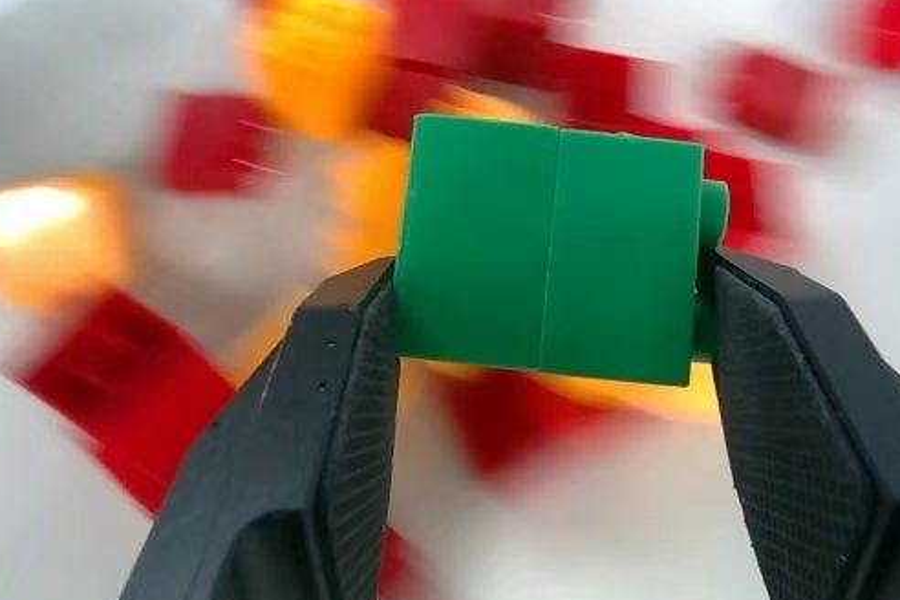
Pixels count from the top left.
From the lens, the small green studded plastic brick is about 3.6 inches away.
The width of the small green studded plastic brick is 1.5 inches.
